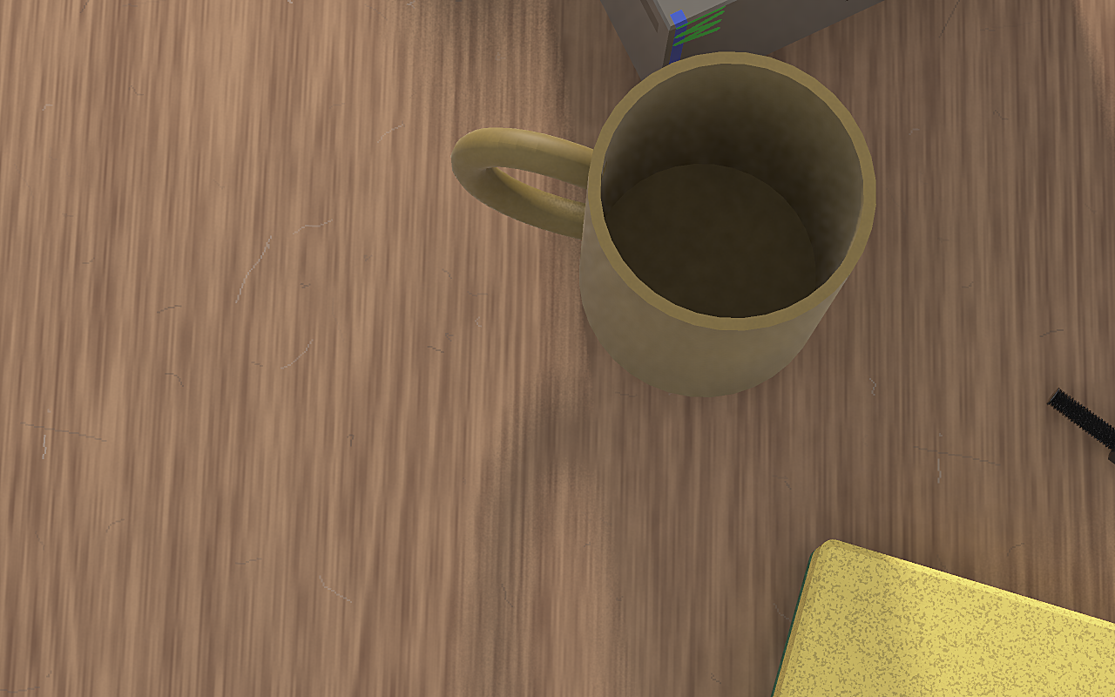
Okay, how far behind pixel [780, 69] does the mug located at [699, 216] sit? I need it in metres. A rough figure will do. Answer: 0.08 m
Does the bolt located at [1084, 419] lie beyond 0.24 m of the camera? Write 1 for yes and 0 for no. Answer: 1
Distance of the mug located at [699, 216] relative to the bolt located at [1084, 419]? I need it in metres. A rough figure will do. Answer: 0.12 m
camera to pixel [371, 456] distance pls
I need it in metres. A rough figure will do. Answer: 0.59 m
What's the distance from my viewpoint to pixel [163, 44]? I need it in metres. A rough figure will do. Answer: 0.61 m
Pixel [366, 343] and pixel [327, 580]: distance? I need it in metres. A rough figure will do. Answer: 0.07 m
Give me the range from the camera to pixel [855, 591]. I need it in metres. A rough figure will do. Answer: 0.56 m
